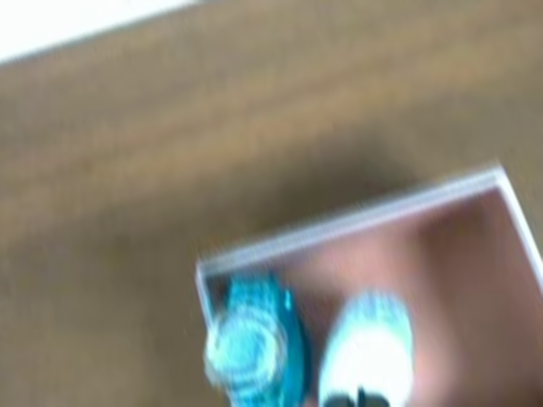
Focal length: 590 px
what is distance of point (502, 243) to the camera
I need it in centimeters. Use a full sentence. The camera depth at point (502, 243) is 38 cm.
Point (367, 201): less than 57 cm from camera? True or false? True
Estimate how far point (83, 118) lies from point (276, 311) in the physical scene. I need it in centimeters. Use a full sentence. The estimated distance from point (83, 118) to point (276, 311) is 28 cm.
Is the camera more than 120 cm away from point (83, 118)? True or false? False
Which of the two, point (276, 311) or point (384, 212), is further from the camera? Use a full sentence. For point (276, 311) versus point (384, 212), the deeper object is point (384, 212).
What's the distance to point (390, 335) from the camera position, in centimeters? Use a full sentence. From the viewpoint of this photo, point (390, 335) is 30 cm away.
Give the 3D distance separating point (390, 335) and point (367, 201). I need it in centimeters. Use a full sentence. Between point (390, 335) and point (367, 201), the distance is 16 cm.
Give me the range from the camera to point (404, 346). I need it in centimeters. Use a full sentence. The distance between the camera and point (404, 346) comes out to 30 cm.
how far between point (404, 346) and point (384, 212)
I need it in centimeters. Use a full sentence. Going straight from point (404, 346) to point (384, 212) covers 8 cm.
